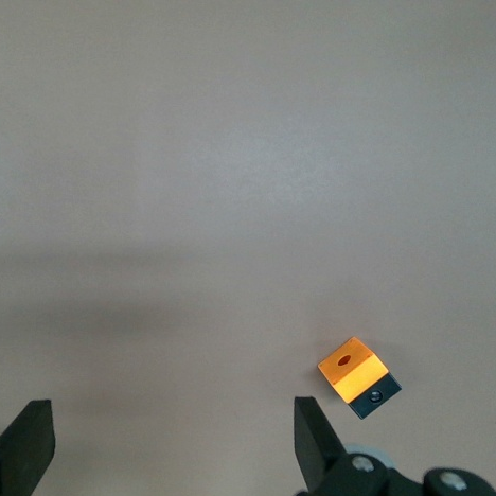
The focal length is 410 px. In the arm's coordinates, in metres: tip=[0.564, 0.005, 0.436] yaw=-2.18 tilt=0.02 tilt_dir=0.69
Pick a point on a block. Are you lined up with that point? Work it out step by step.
Block: at (354, 371)
Going straight down, the gripper lands at: (196, 264)
Error right in the picture ≈ 0.208 m
Error up in the picture ≈ -0.138 m
Picture right, in the arm's axes = (cos(yaw), sin(yaw)) = (cos(-2.18), sin(-2.18)) = (-0.572, -0.820)
Picture up, in the arm's axes = (-sin(yaw), cos(yaw)) = (0.820, -0.572)
Move = error right × picture right + error up × picture up = 0.208 × (-0.572, -0.820) + (-0.138) × (0.820, -0.572) = (-0.232, -0.092) m
New position = tip + move = (0.564, 0.005) + (-0.232, -0.092) = (0.332, -0.087) m
Distance to move = √((-0.232)² + (-0.092)²) = 0.250 m
Lined up (within 0.02 m)? 0.250 ≥ 0.02, so no
